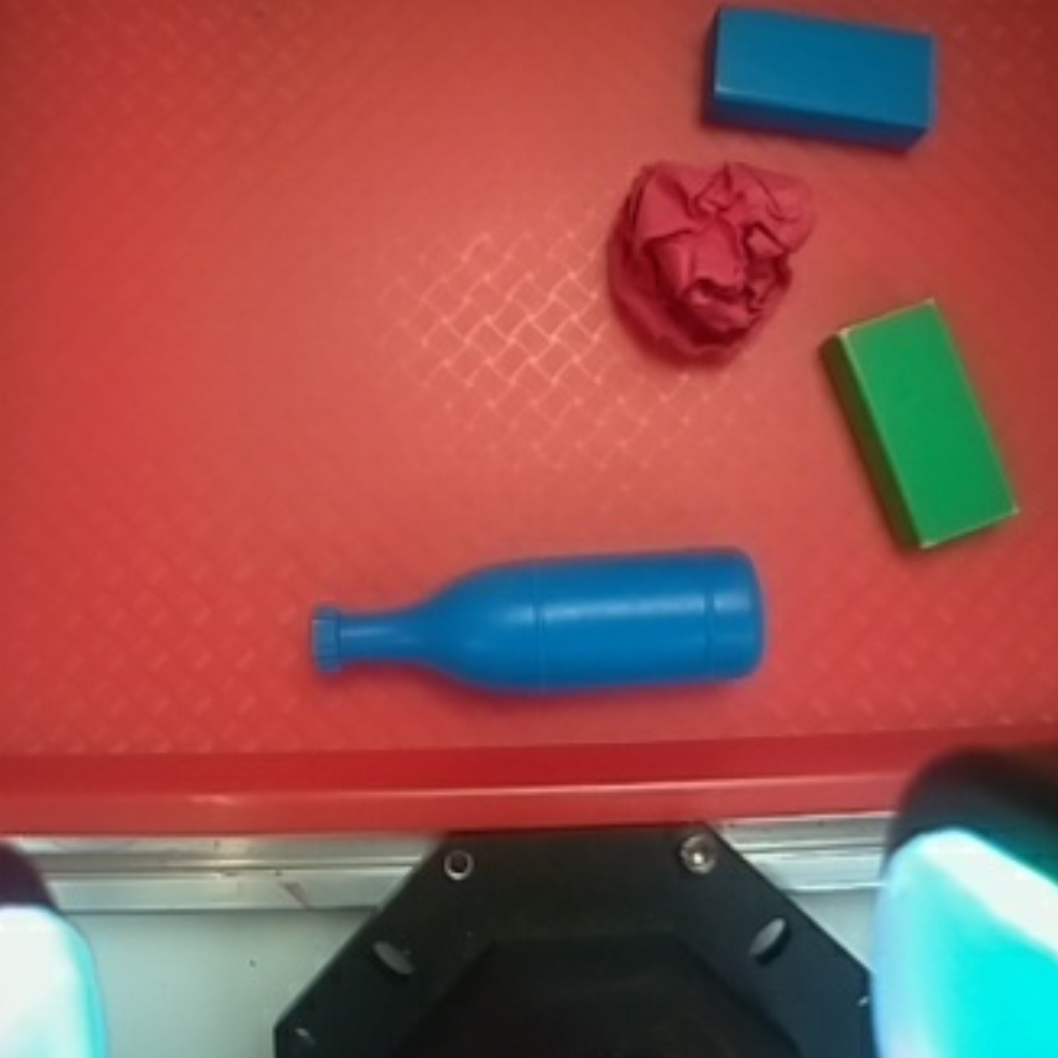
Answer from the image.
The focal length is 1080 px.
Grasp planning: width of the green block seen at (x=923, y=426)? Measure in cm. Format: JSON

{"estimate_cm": 3.4}

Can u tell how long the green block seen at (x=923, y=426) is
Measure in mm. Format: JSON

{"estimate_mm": 61}

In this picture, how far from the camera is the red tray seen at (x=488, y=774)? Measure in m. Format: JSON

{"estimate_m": 0.273}

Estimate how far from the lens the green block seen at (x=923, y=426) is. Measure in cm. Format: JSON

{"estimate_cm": 27.9}

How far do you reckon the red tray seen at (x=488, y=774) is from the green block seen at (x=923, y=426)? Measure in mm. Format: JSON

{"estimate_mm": 145}

